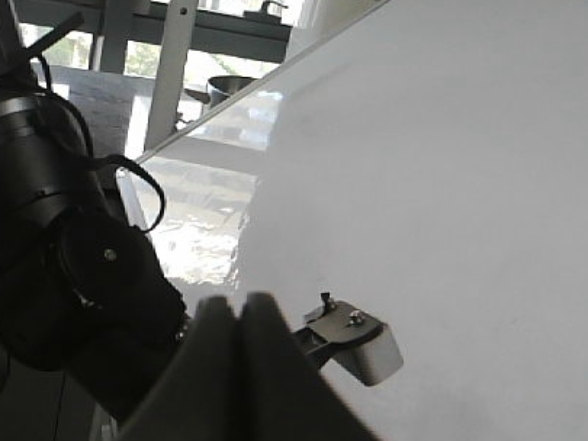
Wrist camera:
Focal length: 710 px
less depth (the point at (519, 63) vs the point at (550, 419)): the point at (550, 419)
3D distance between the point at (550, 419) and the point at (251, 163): 44.8cm
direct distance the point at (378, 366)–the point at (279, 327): 27.6cm
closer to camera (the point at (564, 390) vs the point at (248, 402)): the point at (248, 402)
